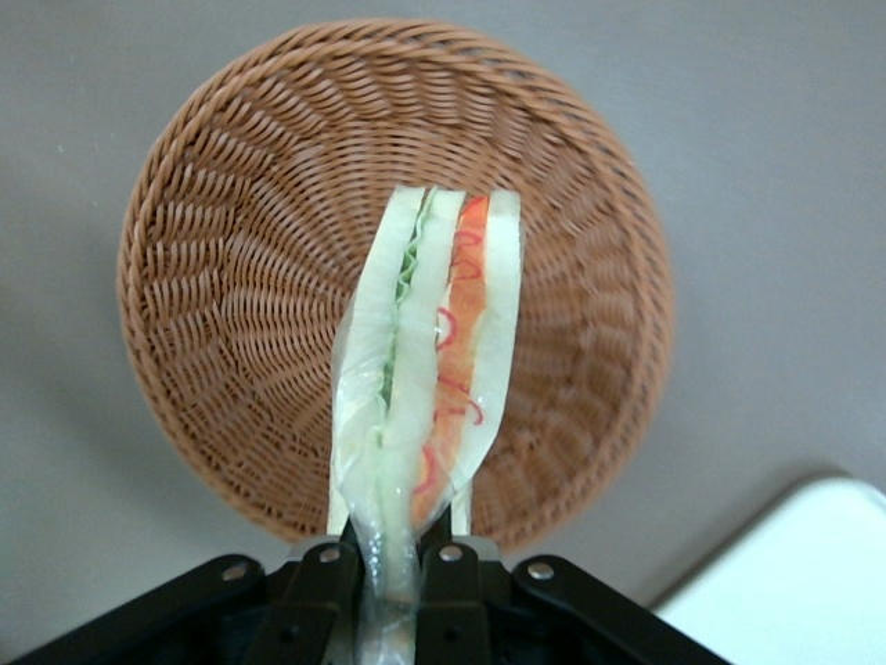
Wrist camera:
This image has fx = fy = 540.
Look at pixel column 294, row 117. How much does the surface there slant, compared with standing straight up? 27 degrees.
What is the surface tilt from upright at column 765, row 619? 90 degrees.
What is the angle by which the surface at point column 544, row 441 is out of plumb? 34 degrees.
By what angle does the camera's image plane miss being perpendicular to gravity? 16 degrees.
